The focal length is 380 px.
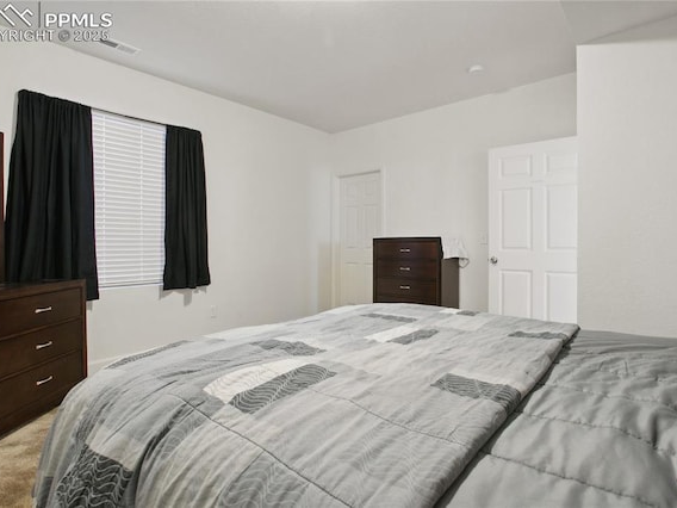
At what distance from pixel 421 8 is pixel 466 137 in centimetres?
183

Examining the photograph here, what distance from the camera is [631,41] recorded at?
7.81 ft

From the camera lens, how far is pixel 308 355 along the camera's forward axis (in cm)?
122

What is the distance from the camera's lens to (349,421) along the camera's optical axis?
2.54ft

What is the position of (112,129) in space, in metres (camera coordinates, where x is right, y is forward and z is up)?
(-1.94, 3.30, 1.07)

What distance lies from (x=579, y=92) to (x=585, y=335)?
6.08 feet

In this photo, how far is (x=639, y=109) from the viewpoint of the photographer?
7.68ft

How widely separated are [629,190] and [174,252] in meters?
3.63

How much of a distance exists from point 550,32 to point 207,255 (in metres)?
3.49

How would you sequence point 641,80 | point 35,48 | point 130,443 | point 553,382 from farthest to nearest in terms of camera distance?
point 35,48 > point 641,80 > point 553,382 > point 130,443

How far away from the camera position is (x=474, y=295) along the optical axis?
3997 millimetres

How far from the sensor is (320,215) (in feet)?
16.9

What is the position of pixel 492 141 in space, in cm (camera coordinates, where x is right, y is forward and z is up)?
(158, 388, 115)

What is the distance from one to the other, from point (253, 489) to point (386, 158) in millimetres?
4444

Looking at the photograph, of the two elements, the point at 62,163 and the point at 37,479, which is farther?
the point at 62,163

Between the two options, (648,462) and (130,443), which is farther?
(130,443)

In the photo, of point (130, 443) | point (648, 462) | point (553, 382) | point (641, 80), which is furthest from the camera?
point (641, 80)

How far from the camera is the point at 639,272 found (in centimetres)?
235

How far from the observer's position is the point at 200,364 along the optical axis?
1107 mm

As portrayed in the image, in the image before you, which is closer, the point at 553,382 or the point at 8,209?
the point at 553,382

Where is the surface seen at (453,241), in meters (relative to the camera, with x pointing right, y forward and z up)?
(1.22, 4.02, 0.13)

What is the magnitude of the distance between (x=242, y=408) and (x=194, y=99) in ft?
12.1

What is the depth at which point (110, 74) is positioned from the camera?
321 centimetres
